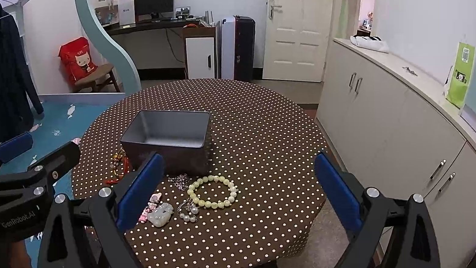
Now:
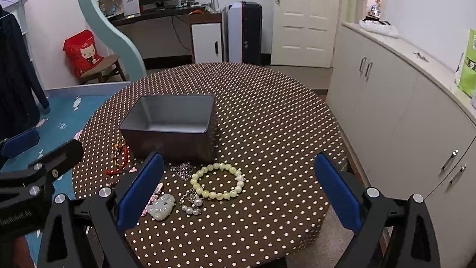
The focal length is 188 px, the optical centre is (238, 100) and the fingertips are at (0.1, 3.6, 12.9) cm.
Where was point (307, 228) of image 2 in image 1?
[295, 234]
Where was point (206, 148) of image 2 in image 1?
[201, 161]
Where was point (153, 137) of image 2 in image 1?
[150, 150]
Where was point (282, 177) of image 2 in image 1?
[272, 188]
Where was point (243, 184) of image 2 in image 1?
[236, 194]
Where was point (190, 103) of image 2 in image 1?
[187, 119]
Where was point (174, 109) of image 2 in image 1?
[171, 124]
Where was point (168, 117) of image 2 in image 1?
[165, 131]
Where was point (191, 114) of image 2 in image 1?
[188, 129]
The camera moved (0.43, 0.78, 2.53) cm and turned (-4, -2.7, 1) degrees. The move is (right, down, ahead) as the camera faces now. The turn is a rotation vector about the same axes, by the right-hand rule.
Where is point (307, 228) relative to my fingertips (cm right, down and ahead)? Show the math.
In image 1: (295, 234)
Lens distortion: too large to triangulate
Depth ≈ 17.9 cm
Right of the camera ≈ 8.4 cm
Down from the camera ≈ 15.6 cm
Offset = (right, down, depth) - fingertips = (8.4, 15.6, 17.9) - (0.1, 3.6, 12.9) = (8.3, 12.0, 5.0) cm
Is that point where the fingertips would close? no
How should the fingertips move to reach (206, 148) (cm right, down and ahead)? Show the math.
In image 1: (201, 161)
Lens distortion: small
With the camera's turn undone = (201, 161) rotated by (4, 2.7, -1) degrees = (212, 147)
Parallax in x = 212 - 206 = 6 px, too small to triangulate
Depth ≈ 25.2 cm
Right of the camera ≈ -4.5 cm
Down from the camera ≈ 6.5 cm
Offset = (right, down, depth) - fingertips = (-4.5, 6.5, 25.2) - (0.1, 3.6, 12.9) = (-4.6, 2.9, 12.3) cm
Is that point where the fingertips would close? no
